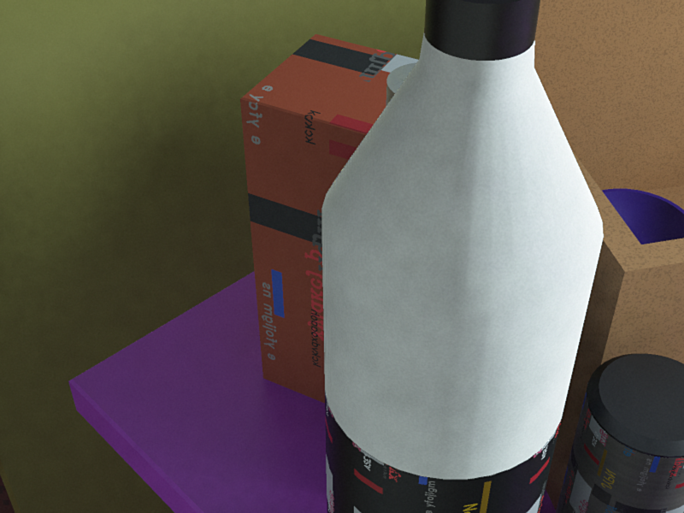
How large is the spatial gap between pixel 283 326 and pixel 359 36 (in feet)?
1.389

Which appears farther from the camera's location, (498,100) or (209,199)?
(209,199)

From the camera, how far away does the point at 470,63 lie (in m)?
0.247

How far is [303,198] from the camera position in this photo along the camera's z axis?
17.75 inches

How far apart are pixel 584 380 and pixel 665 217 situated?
9.93 inches

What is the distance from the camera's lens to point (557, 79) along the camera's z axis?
0.609 m

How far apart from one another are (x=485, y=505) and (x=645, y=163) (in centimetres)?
41.4

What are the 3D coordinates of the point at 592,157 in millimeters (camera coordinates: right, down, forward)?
(174, -69, 659)

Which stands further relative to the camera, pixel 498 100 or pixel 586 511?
pixel 586 511

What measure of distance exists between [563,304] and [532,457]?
72 mm

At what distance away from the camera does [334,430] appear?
1.112 feet

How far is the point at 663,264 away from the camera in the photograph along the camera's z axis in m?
0.375

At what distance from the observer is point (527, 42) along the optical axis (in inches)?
9.76

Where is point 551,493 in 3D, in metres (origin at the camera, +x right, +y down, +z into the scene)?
(0.109, 0.123, 0.489)

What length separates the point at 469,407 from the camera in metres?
0.291

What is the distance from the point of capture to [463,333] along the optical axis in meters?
0.270

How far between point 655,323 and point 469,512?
126mm

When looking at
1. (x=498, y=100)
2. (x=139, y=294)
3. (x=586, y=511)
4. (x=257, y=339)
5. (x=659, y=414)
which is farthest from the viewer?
(x=139, y=294)

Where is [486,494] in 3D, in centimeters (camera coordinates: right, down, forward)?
(4.9, 8.1, 32.3)

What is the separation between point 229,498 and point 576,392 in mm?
187

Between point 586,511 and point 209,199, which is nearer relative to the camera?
point 586,511

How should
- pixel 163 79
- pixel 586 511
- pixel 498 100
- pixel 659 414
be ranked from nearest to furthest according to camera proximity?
pixel 498 100 → pixel 659 414 → pixel 586 511 → pixel 163 79

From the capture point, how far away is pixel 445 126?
255 millimetres
